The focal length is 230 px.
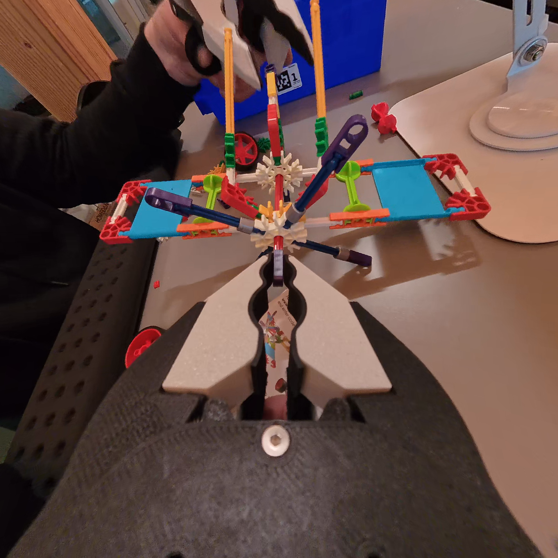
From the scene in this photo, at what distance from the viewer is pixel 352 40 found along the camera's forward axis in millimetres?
304

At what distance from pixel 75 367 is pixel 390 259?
0.289 m

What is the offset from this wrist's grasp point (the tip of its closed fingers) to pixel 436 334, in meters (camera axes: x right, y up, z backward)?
(0.099, -0.050, 0.004)

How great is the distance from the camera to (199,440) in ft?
0.161

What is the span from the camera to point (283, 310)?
7.25 inches

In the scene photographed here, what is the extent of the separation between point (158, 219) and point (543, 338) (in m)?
0.253

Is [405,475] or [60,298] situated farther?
[60,298]

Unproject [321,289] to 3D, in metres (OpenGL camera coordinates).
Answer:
(0.018, -0.005, -0.101)

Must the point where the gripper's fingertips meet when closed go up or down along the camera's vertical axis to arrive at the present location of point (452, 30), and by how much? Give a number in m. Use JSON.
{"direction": "up", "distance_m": 0.325}

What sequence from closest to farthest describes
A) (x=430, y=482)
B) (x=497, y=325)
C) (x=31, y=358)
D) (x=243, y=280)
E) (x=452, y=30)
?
(x=430, y=482) < (x=243, y=280) < (x=497, y=325) < (x=31, y=358) < (x=452, y=30)

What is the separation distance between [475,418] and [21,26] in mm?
935

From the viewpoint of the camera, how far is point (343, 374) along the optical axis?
67 millimetres

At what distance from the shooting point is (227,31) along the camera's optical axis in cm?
16.2

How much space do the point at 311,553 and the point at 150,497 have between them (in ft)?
0.094

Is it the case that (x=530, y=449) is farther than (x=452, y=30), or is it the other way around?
(x=452, y=30)

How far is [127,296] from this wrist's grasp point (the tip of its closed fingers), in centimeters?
18.7

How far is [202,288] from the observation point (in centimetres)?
23.8

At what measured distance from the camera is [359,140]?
100 millimetres

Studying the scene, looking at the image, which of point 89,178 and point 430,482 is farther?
point 89,178

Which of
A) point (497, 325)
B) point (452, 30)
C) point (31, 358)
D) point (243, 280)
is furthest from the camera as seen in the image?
point (452, 30)

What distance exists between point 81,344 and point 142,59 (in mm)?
333

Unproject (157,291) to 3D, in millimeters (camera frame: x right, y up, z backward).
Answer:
(-135, -14, -259)

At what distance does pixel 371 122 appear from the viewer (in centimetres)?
28.0

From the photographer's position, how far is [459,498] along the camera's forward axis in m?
0.042

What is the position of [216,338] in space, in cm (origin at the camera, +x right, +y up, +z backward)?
(-2.1, -2.0, -7.8)

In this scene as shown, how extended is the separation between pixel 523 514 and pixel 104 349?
11.41 inches

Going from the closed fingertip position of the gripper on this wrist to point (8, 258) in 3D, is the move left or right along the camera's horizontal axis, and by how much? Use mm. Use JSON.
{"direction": "left", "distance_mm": 345}
